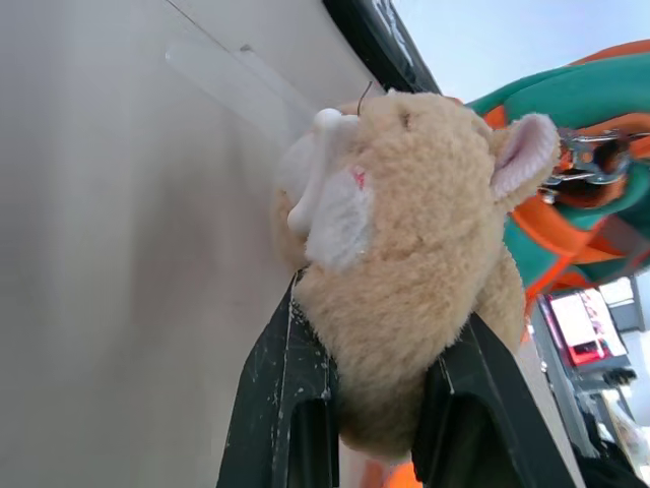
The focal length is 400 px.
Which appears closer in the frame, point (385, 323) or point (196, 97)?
point (385, 323)

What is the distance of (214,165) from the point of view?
5.59 inches

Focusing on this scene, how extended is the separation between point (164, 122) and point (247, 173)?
37 mm

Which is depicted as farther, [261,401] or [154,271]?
[154,271]

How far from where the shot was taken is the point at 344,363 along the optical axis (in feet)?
0.20

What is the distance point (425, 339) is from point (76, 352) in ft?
0.24

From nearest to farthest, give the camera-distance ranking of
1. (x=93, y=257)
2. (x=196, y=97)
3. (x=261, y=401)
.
(x=261, y=401)
(x=93, y=257)
(x=196, y=97)

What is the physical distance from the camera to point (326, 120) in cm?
8.1

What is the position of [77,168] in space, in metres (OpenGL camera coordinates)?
(-0.062, 0.020, -0.100)

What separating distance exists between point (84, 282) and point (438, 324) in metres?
0.08

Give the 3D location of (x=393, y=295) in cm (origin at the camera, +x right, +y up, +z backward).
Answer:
(1.0, -0.8, -6.2)

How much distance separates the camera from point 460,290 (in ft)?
0.21

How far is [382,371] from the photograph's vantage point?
0.06 metres

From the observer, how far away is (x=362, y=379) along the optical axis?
62mm

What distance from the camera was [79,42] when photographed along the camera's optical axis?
11.3 centimetres

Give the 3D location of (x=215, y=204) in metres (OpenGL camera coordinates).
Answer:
(-0.037, 0.014, -0.135)

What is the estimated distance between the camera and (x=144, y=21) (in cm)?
13.9

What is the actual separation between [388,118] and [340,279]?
3.1 cm

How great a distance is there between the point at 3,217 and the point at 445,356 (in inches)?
3.61

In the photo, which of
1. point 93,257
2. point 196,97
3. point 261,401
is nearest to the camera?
point 261,401

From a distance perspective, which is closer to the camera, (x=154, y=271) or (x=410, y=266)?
(x=410, y=266)

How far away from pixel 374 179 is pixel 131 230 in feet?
0.23

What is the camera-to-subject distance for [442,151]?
6.6cm
